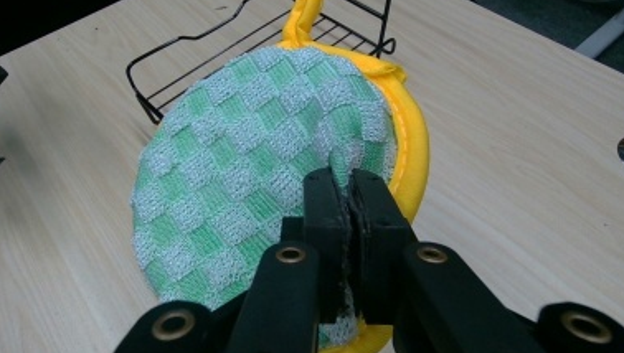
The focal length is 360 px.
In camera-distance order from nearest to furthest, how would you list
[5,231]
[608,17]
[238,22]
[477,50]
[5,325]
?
[5,325]
[5,231]
[477,50]
[238,22]
[608,17]

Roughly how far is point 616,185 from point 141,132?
41.2 cm

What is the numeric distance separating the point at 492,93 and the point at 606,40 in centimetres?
135.0

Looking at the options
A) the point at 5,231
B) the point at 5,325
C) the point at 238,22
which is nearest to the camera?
the point at 5,325

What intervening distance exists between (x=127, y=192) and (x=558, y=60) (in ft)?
1.424

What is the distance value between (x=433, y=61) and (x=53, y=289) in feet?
1.285

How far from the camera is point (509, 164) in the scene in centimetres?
30.3

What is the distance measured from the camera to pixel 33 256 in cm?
27.7

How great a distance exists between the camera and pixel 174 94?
0.360 meters

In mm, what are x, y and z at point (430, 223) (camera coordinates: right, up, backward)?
(91, -36, -278)

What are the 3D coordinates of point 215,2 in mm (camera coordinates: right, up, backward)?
(-120, 217, -444)

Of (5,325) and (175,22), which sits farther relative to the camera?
(175,22)

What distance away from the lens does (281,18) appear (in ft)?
1.372

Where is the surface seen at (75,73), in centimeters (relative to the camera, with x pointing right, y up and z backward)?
(-25.9, 11.3, -38.7)

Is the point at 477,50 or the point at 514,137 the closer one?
the point at 514,137

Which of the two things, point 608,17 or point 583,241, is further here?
point 608,17

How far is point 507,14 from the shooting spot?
1.453 meters

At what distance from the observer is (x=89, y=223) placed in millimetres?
289

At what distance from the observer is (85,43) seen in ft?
1.357

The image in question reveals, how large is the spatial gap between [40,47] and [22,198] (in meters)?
0.214

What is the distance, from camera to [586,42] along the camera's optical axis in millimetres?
1290

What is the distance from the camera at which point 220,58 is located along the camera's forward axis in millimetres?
386

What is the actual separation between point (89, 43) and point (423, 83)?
0.379 meters
